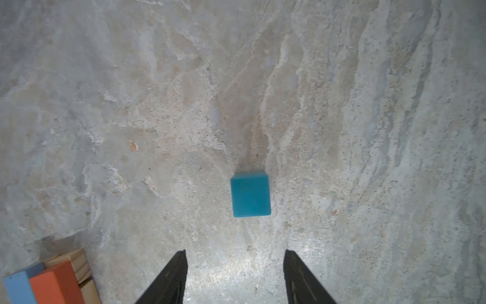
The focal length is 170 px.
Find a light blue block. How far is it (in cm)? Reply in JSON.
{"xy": [250, 189], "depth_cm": 13.2}
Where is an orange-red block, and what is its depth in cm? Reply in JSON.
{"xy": [54, 284], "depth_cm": 16.0}
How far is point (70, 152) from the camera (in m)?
0.181
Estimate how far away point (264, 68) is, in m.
0.153
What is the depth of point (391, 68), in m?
0.142
